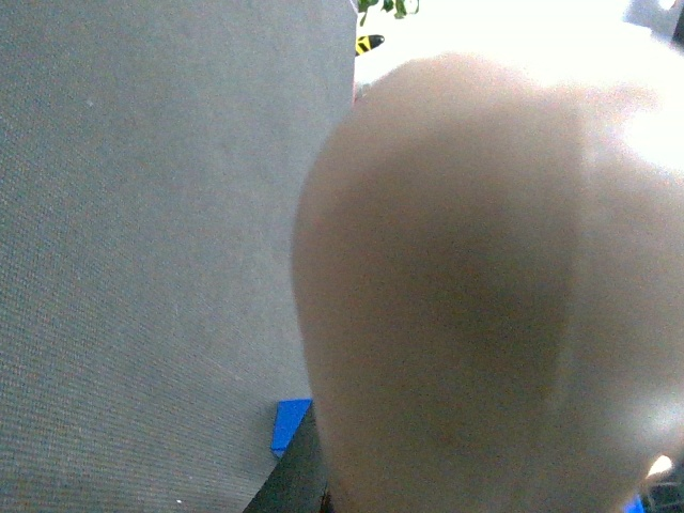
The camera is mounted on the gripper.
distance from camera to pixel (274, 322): 38 cm
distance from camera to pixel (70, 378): 19 cm
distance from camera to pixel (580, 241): 4 cm
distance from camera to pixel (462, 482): 5 cm
